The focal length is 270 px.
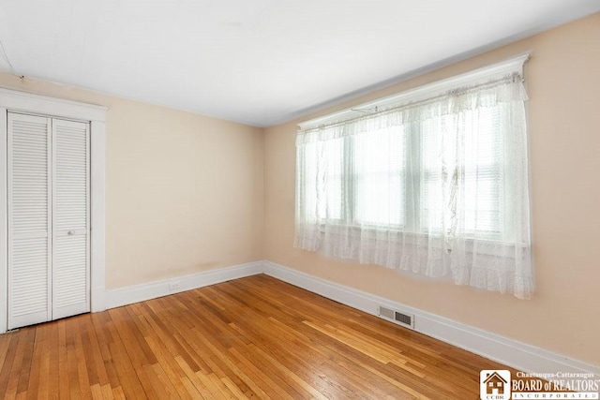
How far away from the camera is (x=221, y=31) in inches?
78.7

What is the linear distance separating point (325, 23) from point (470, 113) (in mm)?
1394

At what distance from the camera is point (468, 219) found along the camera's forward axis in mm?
2279

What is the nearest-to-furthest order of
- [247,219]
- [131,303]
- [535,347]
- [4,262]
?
[535,347], [4,262], [131,303], [247,219]

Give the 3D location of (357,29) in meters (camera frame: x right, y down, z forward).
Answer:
(0.42, -1.25, 1.98)

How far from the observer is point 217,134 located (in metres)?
4.18

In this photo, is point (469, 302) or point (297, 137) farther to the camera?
point (297, 137)

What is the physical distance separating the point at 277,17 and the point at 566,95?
6.89 feet

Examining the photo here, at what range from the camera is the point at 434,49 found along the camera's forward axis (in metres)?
2.25

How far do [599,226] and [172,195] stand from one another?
13.9ft

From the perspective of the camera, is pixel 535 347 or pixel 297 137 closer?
pixel 535 347

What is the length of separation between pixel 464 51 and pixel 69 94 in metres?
4.00

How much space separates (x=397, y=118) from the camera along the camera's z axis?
2.77 meters

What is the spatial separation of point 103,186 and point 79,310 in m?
1.42

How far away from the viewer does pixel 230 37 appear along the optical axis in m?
2.08

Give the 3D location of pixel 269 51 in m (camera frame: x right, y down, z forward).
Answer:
(-0.26, -1.25, 2.29)

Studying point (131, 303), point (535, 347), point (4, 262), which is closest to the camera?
point (535, 347)

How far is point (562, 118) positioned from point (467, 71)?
2.65 feet

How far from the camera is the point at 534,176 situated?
2037mm

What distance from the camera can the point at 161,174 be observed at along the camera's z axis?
11.9ft

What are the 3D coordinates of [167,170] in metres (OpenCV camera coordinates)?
(-1.81, -0.41, 3.69)

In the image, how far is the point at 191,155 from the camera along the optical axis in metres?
3.91

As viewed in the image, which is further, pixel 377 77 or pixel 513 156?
pixel 377 77
